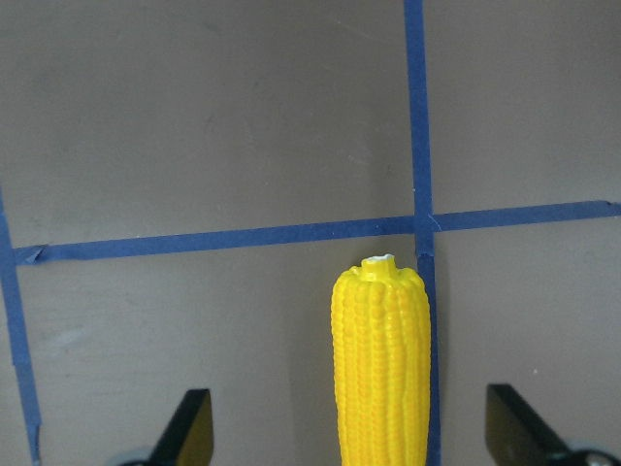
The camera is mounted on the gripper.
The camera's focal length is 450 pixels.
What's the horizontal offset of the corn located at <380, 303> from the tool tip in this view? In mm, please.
20 millimeters to the right
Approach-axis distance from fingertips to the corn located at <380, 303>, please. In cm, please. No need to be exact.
approx. 6 centimeters
